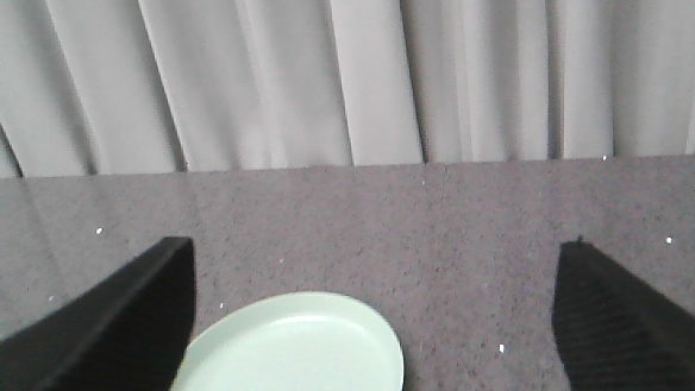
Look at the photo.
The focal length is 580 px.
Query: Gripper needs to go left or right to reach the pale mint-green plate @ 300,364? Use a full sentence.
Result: In the photo, the pale mint-green plate @ 300,364 is found to the left of the gripper.
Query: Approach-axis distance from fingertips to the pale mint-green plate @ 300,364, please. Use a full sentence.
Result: The along-axis distance from the fingertips to the pale mint-green plate @ 300,364 works out to 27.6 centimetres.
